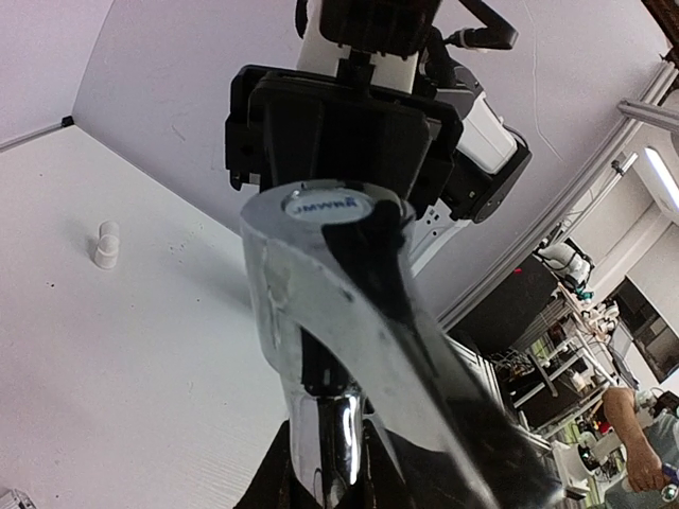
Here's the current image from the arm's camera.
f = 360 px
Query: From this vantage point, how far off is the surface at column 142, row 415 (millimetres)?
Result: It's about 366 mm away.
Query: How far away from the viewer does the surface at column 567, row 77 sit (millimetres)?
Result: The depth is 552 mm.
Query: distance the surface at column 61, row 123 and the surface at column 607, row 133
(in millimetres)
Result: About 1240 mm, straight-line.
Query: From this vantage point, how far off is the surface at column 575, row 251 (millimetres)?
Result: Looks like 1708 mm.
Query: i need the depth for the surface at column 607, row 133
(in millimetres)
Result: The depth is 585 mm.
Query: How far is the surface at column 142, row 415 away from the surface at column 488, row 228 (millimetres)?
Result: Best guess: 716 mm.
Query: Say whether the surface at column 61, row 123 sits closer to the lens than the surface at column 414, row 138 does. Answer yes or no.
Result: No
